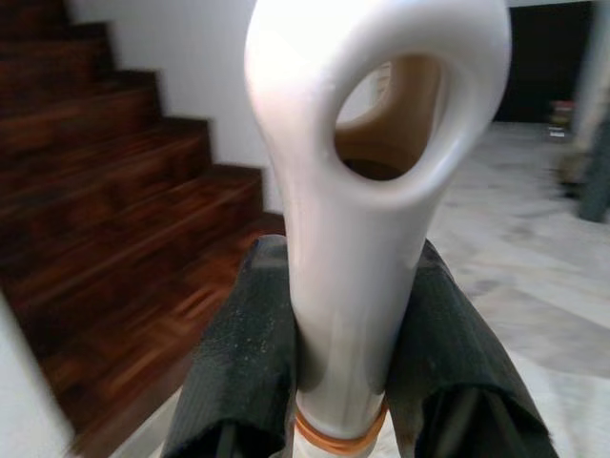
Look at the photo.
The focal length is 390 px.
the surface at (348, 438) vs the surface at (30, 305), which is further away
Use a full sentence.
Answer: Checking the surface at (348, 438) against the surface at (30, 305), the farther from the camera turns out to be the surface at (30, 305).
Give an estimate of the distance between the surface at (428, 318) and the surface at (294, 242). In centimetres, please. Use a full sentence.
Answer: The direct distance between the surface at (428, 318) and the surface at (294, 242) works out to 2.9 centimeters.
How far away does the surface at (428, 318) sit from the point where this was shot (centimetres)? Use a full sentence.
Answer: The surface at (428, 318) sits 6.9 centimeters from the camera.
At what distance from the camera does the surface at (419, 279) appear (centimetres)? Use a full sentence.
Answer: From the lens, the surface at (419, 279) is about 7.6 centimeters away.
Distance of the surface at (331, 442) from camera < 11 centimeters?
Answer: yep
